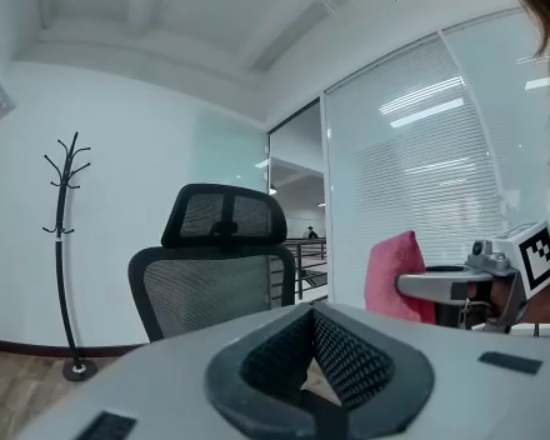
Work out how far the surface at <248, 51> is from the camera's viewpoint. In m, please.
About 1.913 m from the camera.
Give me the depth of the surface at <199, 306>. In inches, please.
20.5 in from the camera.
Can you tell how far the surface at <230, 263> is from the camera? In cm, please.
61.9 cm.
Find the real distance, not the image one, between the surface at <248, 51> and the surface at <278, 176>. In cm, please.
Roughly 171.3 cm.
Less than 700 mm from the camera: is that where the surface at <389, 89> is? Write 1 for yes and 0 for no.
0
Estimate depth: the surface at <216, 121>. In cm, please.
190.1 cm, roughly.
